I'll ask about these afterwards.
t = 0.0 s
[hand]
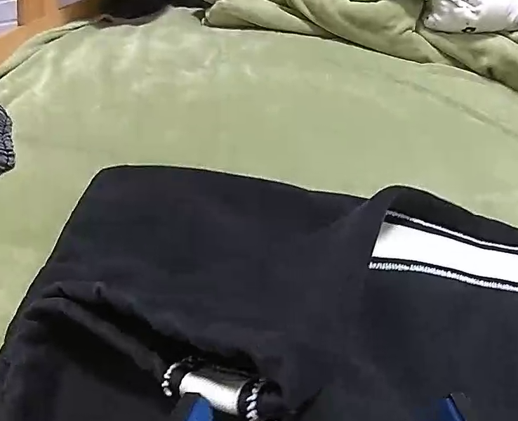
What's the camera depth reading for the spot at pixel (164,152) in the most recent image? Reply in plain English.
I'd say 36.1 cm.
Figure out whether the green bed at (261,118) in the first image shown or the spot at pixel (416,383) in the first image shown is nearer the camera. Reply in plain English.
the spot at pixel (416,383) in the first image shown
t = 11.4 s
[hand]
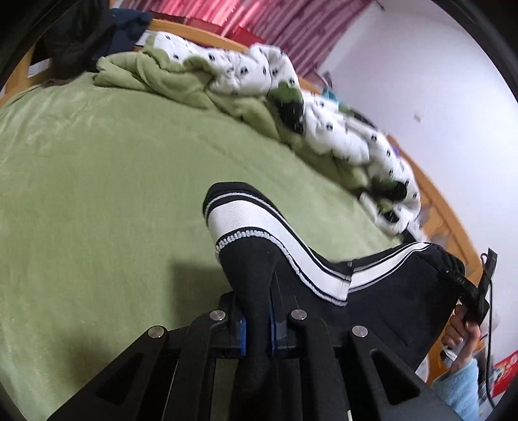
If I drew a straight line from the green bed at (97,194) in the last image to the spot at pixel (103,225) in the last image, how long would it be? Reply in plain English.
Around 5.3 cm, point to point.
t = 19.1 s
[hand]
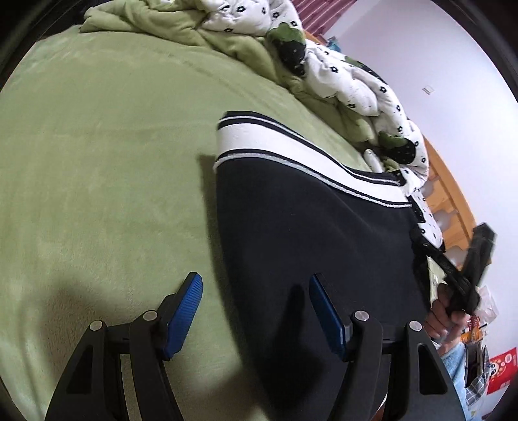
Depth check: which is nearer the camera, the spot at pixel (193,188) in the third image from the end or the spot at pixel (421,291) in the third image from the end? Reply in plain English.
The spot at pixel (421,291) in the third image from the end is closest.
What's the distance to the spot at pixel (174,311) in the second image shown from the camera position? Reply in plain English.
Looks like 17.8 cm.
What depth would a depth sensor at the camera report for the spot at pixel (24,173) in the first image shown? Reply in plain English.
That's 33.1 cm.
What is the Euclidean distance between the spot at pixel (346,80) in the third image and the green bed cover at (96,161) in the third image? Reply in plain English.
I'd say 62.6 cm.
